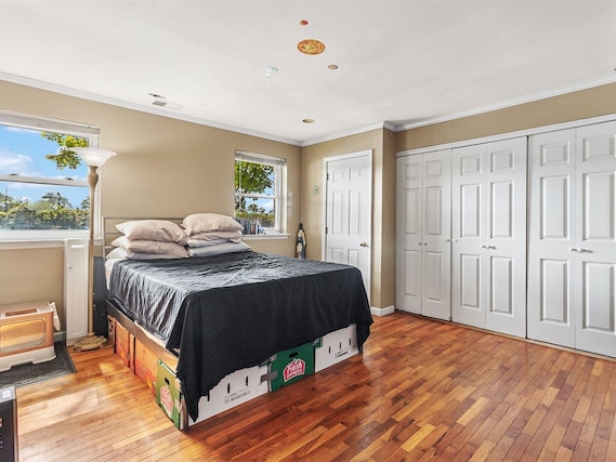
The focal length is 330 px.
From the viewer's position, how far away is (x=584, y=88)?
2923 millimetres

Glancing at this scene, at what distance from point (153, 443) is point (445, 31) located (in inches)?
119

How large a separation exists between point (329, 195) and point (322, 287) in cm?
249

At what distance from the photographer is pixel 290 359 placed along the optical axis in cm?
240

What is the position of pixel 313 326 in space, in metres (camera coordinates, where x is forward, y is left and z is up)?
(2.45, -0.04, -0.71)

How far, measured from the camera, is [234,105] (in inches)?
143

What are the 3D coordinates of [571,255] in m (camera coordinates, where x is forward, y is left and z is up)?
(2.99, -2.44, -0.23)

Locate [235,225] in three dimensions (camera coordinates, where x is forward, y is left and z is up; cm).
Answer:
(393, 86, 6)

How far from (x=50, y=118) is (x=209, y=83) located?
1.55 m

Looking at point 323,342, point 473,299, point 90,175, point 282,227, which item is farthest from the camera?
point 282,227

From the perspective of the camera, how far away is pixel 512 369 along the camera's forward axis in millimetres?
2619

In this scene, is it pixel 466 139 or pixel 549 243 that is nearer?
pixel 549 243

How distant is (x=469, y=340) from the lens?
129 inches

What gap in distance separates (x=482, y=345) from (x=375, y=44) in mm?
2838

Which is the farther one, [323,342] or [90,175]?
[90,175]

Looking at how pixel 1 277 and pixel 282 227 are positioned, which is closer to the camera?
pixel 1 277

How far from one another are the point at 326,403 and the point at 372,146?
3.15 meters

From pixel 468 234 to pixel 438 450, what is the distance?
2.55 m

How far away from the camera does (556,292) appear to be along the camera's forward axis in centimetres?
308

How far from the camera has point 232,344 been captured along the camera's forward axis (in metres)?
1.99

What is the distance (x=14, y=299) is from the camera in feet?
9.90

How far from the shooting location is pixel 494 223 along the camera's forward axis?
3.48 m

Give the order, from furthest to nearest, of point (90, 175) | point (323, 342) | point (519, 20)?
1. point (90, 175)
2. point (323, 342)
3. point (519, 20)
